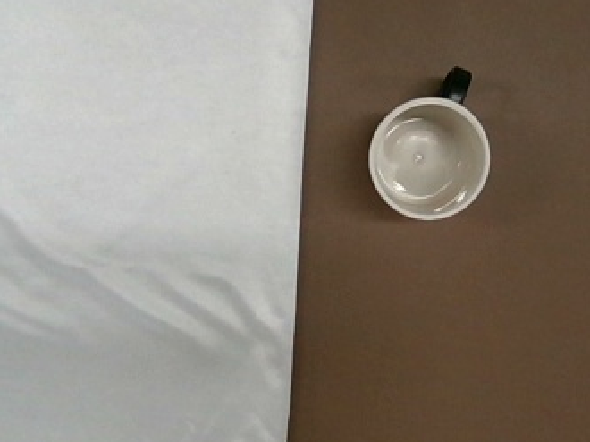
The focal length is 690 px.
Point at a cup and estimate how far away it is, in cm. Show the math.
Position in the image: (429, 154)
Opposite edges: (404, 104), (471, 201)
Apparent size = √((471 − 404)² + (201 − 104)²) = 118 px
Real size ≈ 10.1 cm
Depth = focal length × real size ÷ apparent size = 690 × 10.1 ÷ 118 = 59.1 cm
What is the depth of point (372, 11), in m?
0.607
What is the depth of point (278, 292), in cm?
63.7
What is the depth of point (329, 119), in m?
0.619
